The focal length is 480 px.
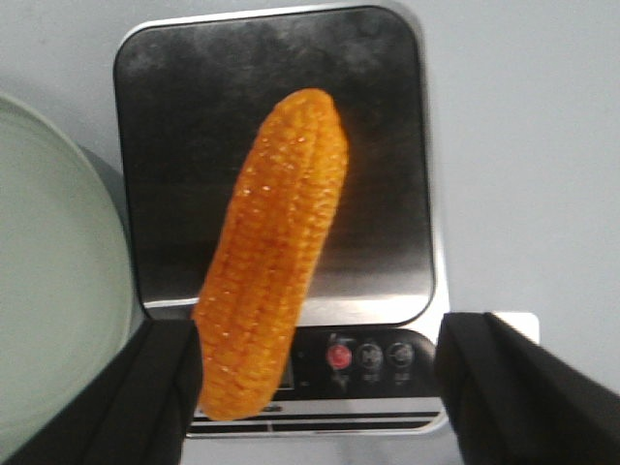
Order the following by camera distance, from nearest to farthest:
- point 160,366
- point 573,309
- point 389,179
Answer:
point 160,366 → point 389,179 → point 573,309

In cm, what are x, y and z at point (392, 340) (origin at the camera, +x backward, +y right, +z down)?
(-22.7, 4.1, 5.7)

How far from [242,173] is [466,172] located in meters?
0.123

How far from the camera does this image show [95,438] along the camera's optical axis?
7.2 cm

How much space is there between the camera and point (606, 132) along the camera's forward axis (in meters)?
0.238

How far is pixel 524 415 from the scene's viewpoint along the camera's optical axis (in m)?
0.083

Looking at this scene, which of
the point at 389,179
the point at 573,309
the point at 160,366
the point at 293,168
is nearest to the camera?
the point at 160,366

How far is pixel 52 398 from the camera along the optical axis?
25.7cm

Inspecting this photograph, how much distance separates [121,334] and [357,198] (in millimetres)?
134

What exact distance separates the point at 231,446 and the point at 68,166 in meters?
0.174

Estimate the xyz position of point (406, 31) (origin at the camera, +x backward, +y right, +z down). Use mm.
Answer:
(-208, 43, -82)

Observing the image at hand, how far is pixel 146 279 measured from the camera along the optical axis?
22.2 cm

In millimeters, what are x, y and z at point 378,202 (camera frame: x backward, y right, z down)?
(-212, 32, -8)

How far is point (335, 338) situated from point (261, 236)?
7.8 cm

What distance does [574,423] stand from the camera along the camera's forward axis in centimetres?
7.5

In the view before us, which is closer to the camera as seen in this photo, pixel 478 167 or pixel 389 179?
pixel 389 179

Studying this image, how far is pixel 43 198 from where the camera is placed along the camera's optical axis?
0.258 metres

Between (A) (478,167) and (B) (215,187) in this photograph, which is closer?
(B) (215,187)

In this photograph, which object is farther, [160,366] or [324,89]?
[324,89]

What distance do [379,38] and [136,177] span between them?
0.412 ft

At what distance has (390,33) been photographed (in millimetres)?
208

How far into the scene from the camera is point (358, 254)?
21.4cm

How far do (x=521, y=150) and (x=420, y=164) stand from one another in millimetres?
67
